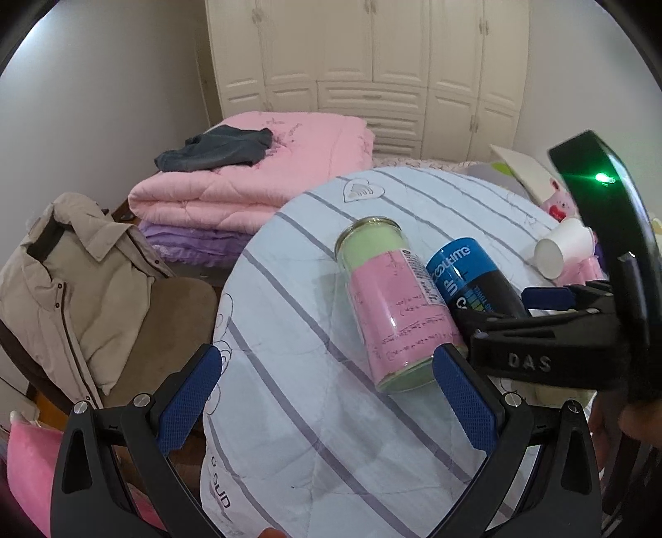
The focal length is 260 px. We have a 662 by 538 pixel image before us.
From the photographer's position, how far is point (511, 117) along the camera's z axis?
4.330 ft

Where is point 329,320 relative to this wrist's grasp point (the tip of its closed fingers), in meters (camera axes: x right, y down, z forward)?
(0.004, 0.007, 0.091)

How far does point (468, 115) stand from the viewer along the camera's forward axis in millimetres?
1438

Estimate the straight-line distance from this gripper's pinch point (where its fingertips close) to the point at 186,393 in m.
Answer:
0.075

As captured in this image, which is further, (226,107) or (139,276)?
(226,107)

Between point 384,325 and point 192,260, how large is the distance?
0.977 m

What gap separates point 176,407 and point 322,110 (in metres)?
2.039

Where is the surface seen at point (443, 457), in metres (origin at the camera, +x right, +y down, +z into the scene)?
(0.085, 0.133, 0.133)

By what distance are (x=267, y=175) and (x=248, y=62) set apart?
147.9 centimetres

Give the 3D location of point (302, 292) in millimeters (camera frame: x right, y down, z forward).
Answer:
(-22, 20, 243)

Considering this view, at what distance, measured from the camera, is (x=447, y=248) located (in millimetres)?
201

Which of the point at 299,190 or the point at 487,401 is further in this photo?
the point at 299,190

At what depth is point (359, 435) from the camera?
152 millimetres

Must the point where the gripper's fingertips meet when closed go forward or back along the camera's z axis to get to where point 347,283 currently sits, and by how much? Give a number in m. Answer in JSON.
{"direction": "forward", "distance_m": 0.071}

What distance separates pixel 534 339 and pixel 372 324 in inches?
3.98

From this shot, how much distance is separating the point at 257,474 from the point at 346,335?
0.134 m

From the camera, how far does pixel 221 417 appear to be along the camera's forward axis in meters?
0.164

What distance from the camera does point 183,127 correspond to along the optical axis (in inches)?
96.26

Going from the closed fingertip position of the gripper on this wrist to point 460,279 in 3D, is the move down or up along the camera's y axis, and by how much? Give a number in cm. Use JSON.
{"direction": "up", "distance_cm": 2.9}

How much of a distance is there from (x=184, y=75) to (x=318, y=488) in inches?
144.82

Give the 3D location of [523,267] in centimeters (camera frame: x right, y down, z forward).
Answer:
(25.0, -0.6, 25.2)

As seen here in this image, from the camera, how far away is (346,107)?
5.304 ft

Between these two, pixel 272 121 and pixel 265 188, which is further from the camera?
pixel 272 121

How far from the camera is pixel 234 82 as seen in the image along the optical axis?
4.967 feet

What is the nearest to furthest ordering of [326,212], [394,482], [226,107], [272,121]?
1. [394,482]
2. [326,212]
3. [272,121]
4. [226,107]

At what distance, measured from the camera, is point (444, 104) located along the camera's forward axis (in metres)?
1.437

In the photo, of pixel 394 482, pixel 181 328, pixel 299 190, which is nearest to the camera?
pixel 394 482
